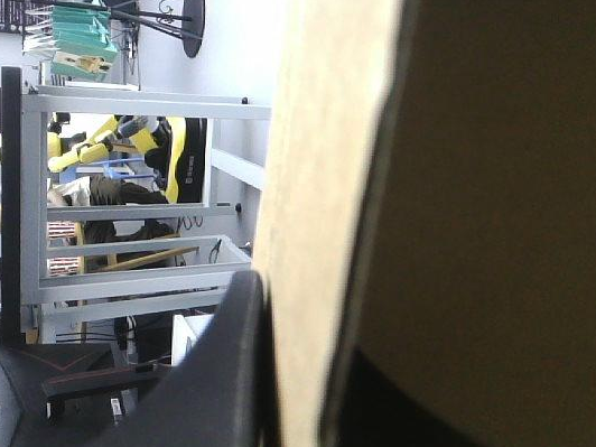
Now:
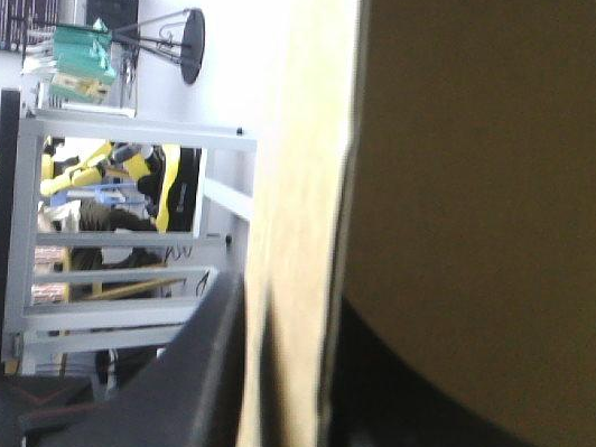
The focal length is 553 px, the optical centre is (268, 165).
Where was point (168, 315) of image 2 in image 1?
[184, 281]
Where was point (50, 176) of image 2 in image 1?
[58, 153]
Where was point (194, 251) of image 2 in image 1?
[205, 220]
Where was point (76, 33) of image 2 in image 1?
[75, 11]
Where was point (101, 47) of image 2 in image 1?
[100, 24]
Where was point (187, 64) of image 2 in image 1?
[188, 37]
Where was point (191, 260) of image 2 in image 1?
[202, 229]
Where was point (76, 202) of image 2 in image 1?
[86, 177]
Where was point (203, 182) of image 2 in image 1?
[210, 152]
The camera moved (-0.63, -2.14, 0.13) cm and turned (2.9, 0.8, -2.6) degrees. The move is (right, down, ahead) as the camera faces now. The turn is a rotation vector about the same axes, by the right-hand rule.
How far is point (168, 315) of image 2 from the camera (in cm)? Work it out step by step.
Match in image 1: (184, 281)
Lens distortion: small
With the camera's turn undone = (184, 281) rotated by (-2.9, -0.8, 2.6) degrees = (169, 307)
Shift in y = 307 − 315 = -8 px, too small to triangulate
Estimated depth ≈ 210.3 cm
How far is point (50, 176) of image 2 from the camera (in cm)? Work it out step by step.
Match in image 1: (58, 153)
Lens distortion: small
With the camera's turn undone = (58, 153) rotated by (-2.9, -0.8, 2.6) degrees = (49, 171)
Shift in y = 171 − 176 = -5 px, too small to triangulate
Estimated depth ≈ 337.5 cm
